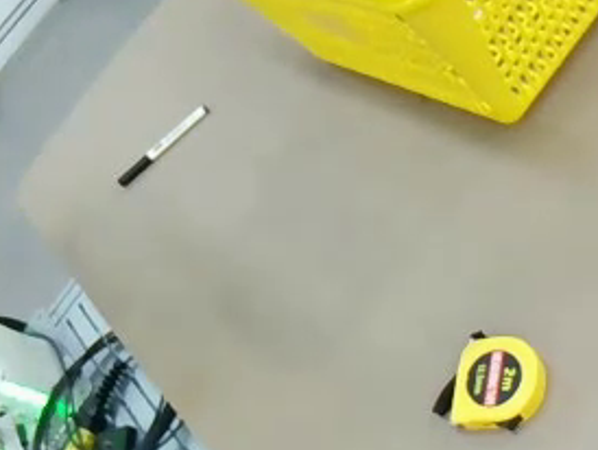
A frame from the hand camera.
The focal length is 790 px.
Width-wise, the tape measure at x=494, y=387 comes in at 0.060 m.
